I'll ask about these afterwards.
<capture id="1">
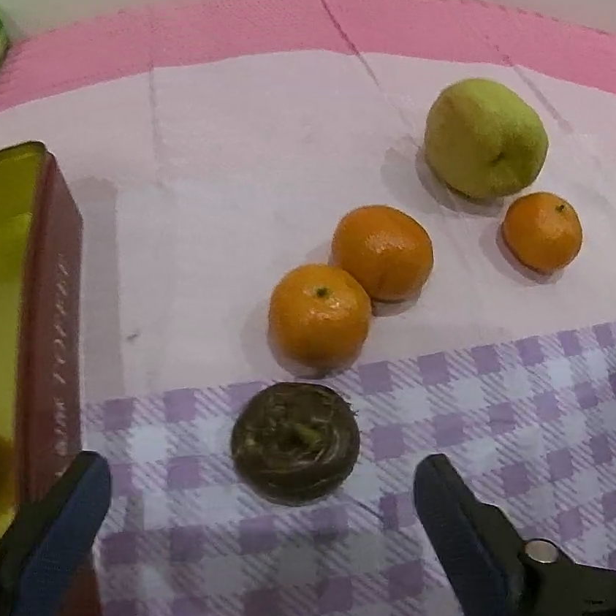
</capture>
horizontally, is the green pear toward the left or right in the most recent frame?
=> Right.
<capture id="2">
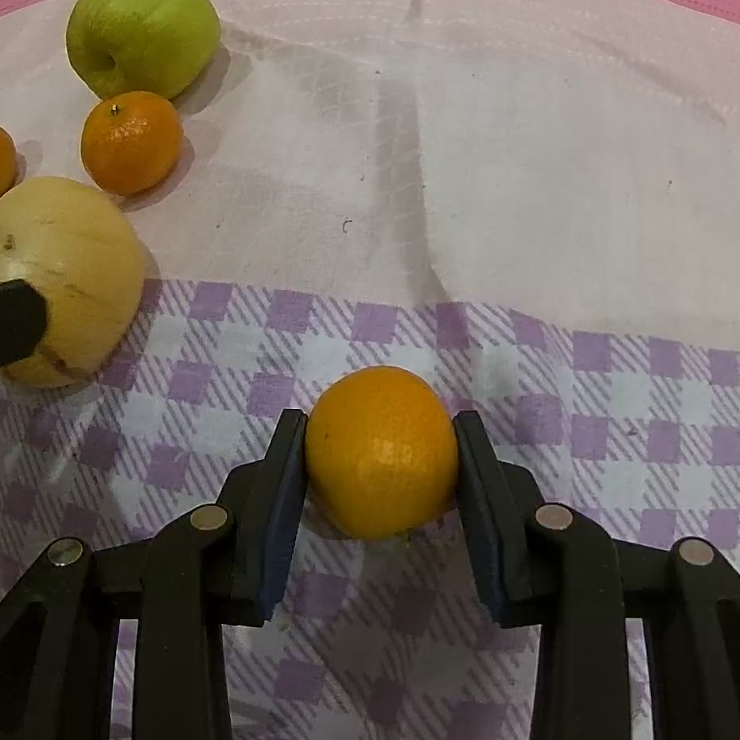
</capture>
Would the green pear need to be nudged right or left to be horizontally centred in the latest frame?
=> Right.
